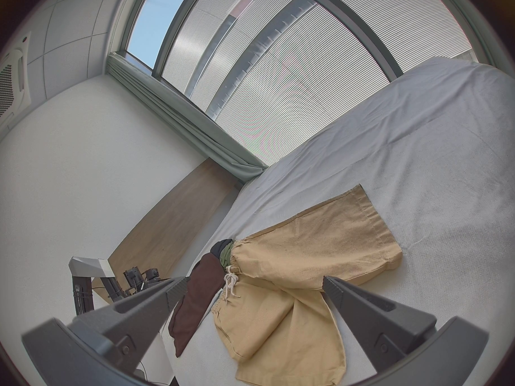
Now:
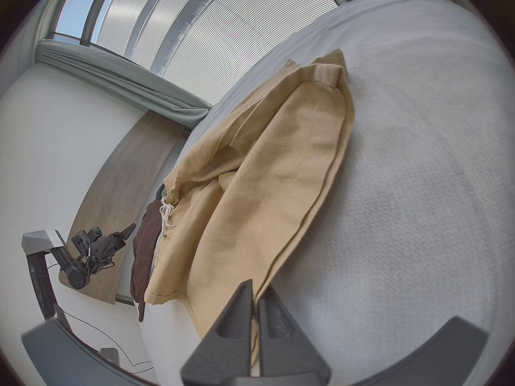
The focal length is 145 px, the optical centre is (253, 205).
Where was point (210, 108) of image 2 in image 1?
[264, 168]
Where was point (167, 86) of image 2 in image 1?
[229, 142]
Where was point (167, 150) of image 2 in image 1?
[220, 198]
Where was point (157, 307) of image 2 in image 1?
[213, 357]
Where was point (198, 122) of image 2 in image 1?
[252, 179]
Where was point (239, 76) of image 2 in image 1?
[294, 143]
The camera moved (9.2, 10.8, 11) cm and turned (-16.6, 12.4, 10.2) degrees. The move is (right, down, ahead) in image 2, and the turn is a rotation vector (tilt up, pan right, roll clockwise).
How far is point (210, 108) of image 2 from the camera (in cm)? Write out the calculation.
Same point in image 1: (264, 168)
Lens distortion: too large to triangulate
Depth by eye: about 105.6 cm
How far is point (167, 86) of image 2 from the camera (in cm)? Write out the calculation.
Same point in image 1: (229, 142)
Lens distortion: too large to triangulate
Depth by eye: about 83.4 cm
